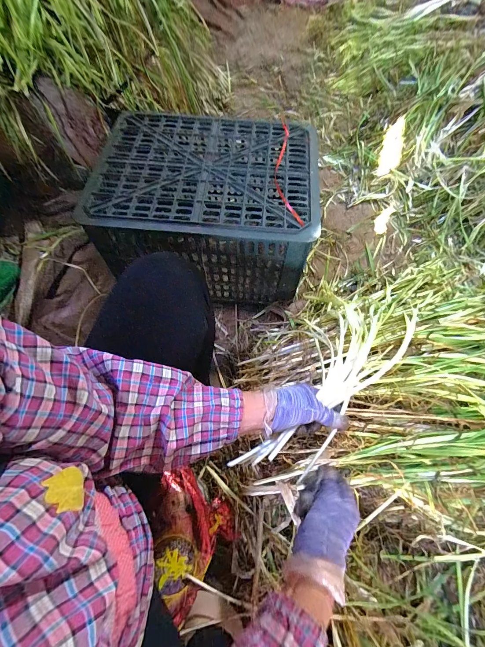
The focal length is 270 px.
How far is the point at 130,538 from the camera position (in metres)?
0.291

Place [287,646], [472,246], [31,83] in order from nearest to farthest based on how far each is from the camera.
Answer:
[287,646]
[31,83]
[472,246]

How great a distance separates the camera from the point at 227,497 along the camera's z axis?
0.545 meters

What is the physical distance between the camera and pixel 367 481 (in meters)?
0.510

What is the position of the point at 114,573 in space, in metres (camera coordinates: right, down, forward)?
(-0.101, 0.196, 0.212)

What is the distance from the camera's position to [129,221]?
0.535 meters

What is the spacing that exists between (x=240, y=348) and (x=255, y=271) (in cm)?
21.6

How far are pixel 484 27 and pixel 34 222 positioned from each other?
2234mm

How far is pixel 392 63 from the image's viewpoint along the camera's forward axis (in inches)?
47.59

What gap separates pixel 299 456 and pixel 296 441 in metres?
0.030

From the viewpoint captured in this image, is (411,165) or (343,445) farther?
(411,165)

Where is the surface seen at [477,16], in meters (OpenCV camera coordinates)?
(1.128, -1.477, 1.298)

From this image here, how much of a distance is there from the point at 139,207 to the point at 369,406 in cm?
61.0

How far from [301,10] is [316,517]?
249.7 cm

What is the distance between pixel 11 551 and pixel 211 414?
20.9 centimetres

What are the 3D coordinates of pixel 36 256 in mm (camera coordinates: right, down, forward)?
(-645, -209, 847)

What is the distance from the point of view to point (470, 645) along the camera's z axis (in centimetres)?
47.8

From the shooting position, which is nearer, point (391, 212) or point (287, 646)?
point (287, 646)

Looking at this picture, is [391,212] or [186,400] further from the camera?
[391,212]

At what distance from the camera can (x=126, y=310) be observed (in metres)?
0.806

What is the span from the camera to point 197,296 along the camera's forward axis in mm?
778

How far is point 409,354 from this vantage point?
0.561 m

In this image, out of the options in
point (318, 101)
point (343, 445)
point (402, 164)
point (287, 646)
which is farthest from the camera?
point (318, 101)
